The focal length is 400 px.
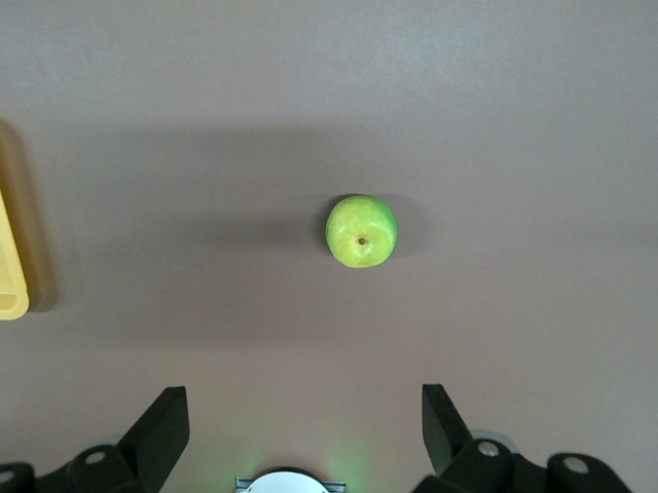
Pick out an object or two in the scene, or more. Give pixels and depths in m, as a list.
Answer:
- green apple (360, 231): 0.433 m
- yellow tray (11, 267): 0.500 m

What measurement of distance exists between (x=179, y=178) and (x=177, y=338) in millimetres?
236

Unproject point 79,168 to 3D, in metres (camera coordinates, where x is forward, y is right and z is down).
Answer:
(0.483, -0.308, -0.097)

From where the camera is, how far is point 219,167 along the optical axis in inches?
18.76

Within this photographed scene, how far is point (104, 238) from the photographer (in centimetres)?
51.7

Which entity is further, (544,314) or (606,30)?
(544,314)

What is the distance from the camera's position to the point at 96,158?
1.566 ft

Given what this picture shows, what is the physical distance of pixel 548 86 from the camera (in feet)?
1.409

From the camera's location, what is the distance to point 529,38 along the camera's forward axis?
0.413 m

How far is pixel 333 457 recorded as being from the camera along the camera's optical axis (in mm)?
649

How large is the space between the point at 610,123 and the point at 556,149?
0.060 m

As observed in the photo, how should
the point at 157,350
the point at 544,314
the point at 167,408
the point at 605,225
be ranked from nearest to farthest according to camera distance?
the point at 167,408 < the point at 605,225 < the point at 544,314 < the point at 157,350

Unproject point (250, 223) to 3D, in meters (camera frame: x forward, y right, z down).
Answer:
(0.502, -0.102, -0.031)

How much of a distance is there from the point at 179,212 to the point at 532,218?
0.438 m

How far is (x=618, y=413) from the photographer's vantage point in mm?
595

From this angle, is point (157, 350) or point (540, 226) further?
point (157, 350)

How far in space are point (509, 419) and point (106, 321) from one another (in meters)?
0.617

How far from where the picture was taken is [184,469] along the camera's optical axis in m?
0.674
